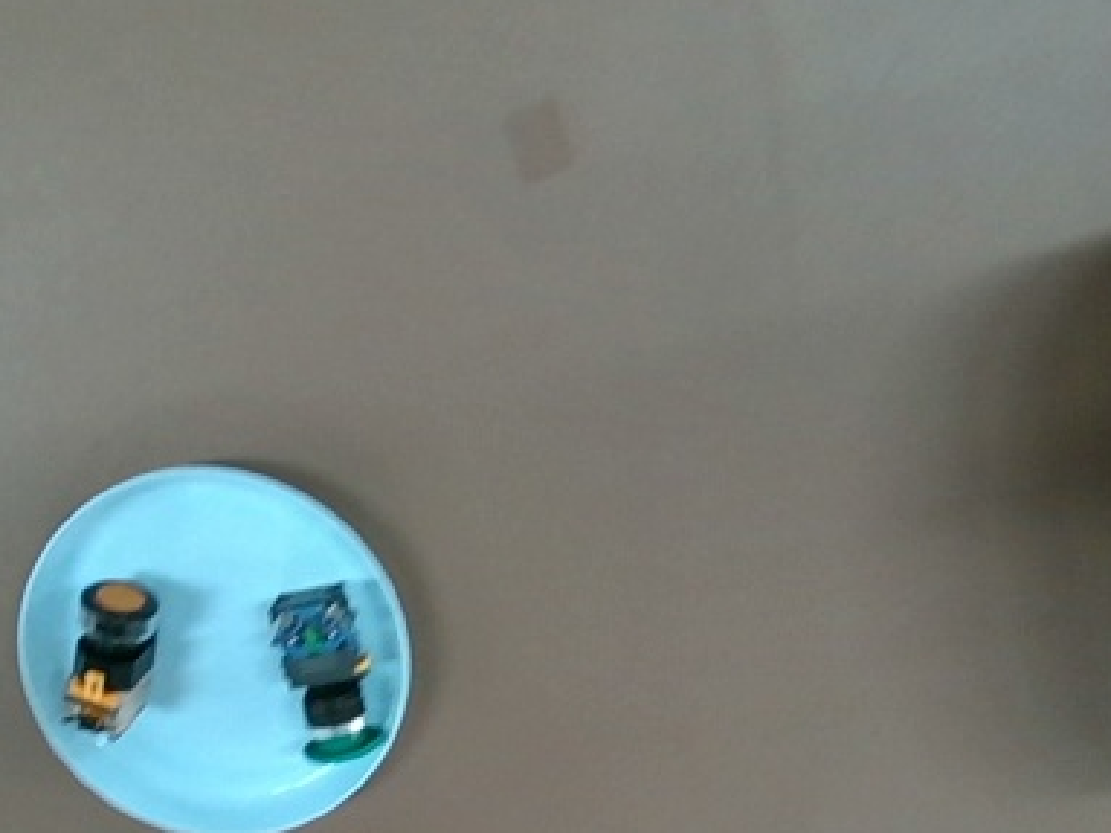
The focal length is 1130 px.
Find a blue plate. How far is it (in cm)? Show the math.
Position in the image: (210, 761)
Opposite edges: (21, 653), (410, 653)
Size in the image = 410 − 21 = 389 px
Actual size ≈ 18.5 cm
Depth = focal length × actual size / size in the image = 1130 × 18.5 / 389 = 53.7 cm
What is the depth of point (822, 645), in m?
0.517
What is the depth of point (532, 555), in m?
0.515
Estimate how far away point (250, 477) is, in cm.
49.4
